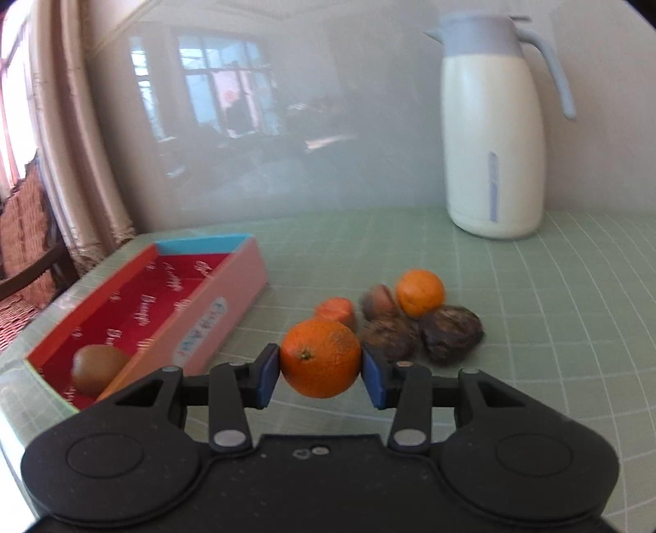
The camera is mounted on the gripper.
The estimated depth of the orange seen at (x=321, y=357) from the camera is 11.3 cm.
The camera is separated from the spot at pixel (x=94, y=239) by 62.0 cm.
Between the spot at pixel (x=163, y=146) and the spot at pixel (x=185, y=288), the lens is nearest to the spot at pixel (x=185, y=288).
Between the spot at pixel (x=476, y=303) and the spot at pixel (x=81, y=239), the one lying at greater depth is the spot at pixel (x=81, y=239).
